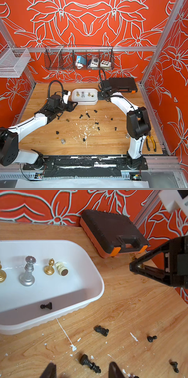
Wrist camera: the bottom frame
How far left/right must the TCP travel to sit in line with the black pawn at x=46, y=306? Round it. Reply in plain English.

The side offset from the fingertips to the black pawn at x=46, y=306 works out to 7 centimeters to the left.

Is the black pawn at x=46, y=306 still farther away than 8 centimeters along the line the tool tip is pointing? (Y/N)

Y

